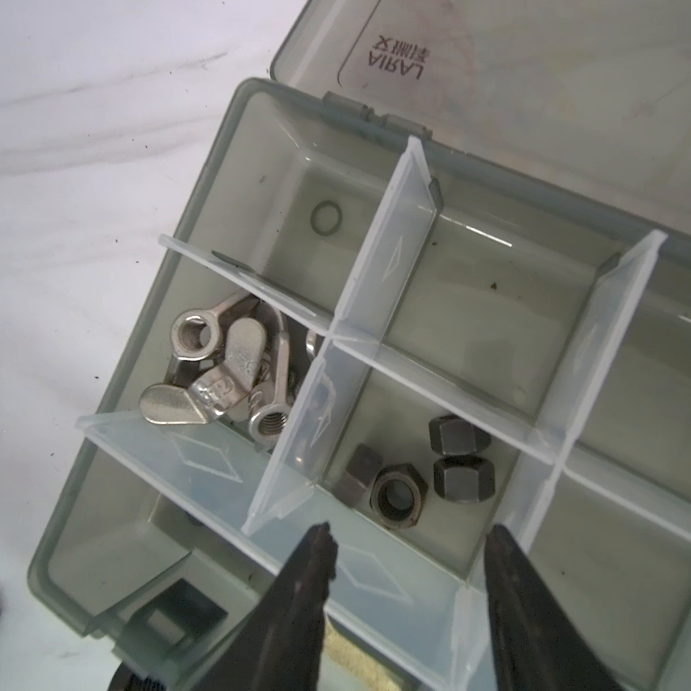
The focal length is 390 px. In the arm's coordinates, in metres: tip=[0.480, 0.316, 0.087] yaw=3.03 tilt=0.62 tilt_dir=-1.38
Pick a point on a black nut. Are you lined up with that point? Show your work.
Black nut: pixel (462, 473)
Where the gripper would land if lowered vertically: (429, 485)
Gap right in the picture ≈ 0.012 m
Gap up in the picture ≈ 0.006 m
Picture right, in the arm's axes = (cos(yaw), sin(yaw)) = (cos(3.03), sin(3.03)) = (-0.994, 0.111)
Picture up, in the arm's axes = (-sin(yaw), cos(yaw)) = (-0.111, -0.994)
Move = gap right * picture right + gap up * picture up = 0.012 * (-0.994, 0.111) + 0.006 * (-0.111, -0.994) = (-0.013, -0.005) m
New position = tip + move = (0.480, 0.316) + (-0.013, -0.005) = (0.467, 0.311) m
Distance to move = sqrt((-0.013)^2 + (-0.005)^2) = 0.014 m
Lined up (within 0.02 m)? 0.014 < 0.02, so yes
